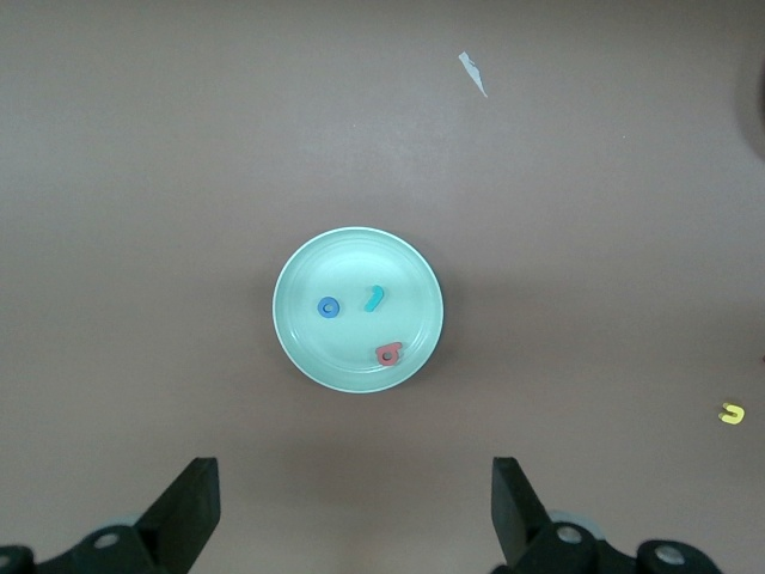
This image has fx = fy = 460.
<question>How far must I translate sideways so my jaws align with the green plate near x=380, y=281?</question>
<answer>Right by 0.003 m</answer>
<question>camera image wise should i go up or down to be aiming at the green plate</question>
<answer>Up</answer>
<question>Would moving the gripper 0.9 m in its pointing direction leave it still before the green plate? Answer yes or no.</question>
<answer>No</answer>
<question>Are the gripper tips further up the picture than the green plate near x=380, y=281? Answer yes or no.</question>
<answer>No</answer>
